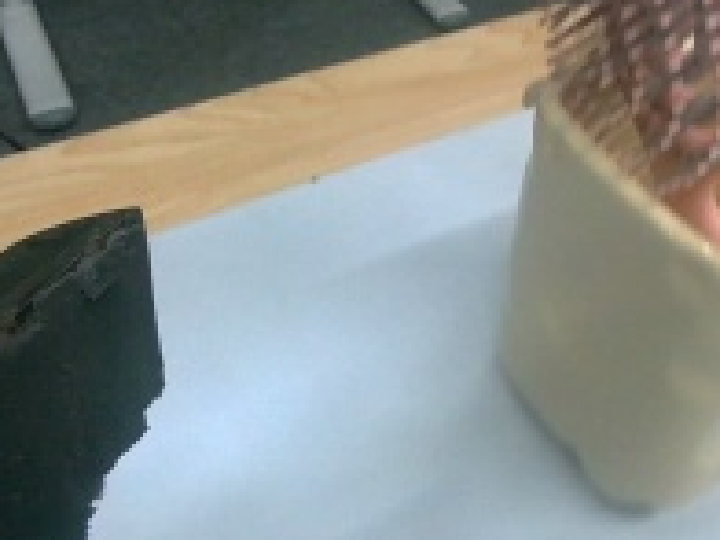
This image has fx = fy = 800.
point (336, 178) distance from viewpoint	0.338 m.
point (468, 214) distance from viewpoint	0.321 m.
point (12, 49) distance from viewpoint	1.432 m.
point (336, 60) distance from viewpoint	1.471 m.
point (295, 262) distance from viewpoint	0.306 m.
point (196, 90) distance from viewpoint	1.412 m.
